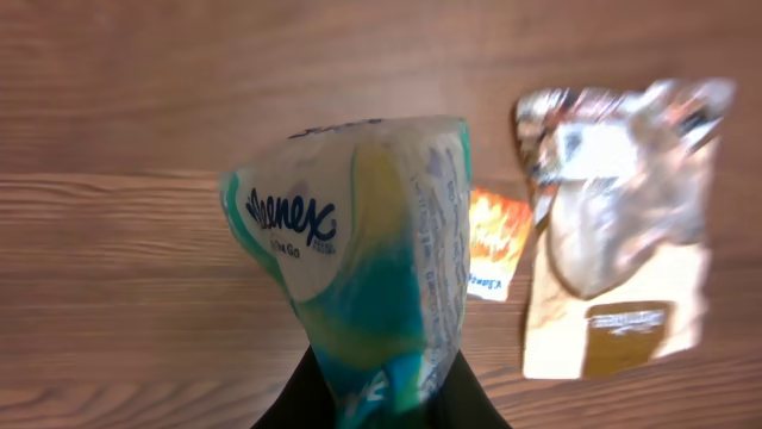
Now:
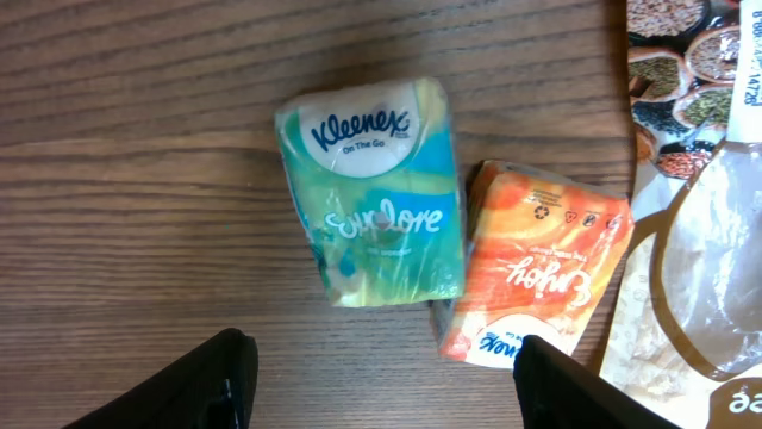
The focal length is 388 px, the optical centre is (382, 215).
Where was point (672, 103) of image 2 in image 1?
[539, 164]
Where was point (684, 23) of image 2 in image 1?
[538, 134]
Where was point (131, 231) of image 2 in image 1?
hidden
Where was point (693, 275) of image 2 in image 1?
[563, 246]
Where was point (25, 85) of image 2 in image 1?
[247, 141]
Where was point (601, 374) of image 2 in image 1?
[530, 316]
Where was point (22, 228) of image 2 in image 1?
[215, 215]
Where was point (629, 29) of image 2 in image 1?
[520, 135]
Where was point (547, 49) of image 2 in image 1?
[488, 142]
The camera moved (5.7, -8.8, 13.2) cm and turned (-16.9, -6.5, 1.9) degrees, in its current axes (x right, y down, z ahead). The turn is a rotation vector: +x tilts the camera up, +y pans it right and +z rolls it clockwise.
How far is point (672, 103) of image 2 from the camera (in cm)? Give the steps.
In image 1: (539, 164)
Lens distortion: small
With the camera's turn undone = (539, 164) rotated by (16.9, 6.5, -1.9) degrees = (607, 25)
Parallax in y = 25 - 103 = -78 px
Pixels from centre = 25 - 215 = -190 px
Depth = (focal length × move down - pixels from centre × move ahead) / parallax = (388 × (-8.8) - (-190) × 13.2) / (-78) = (-3414.4 - (-2508)) / (-78) = -906.4 / (-78) = 11.6 cm
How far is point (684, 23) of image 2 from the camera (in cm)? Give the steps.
In image 1: (538, 134)
Lens distortion: small
With the camera's turn undone = (538, 134) rotated by (16.9, 6.5, -1.9) degrees = (610, -14)
Parallax in x = 610 - 684 = -74 px
Pixels from centre = 610 - 382 = 228 px
Depth = (focal length × move right - pixels from centre × move ahead) / parallax = (388 × 5.7 - 228 × 13.2) / (-74) = (2211.6 - 3009.6) / (-74) = -798 / (-74) = 10.8 cm
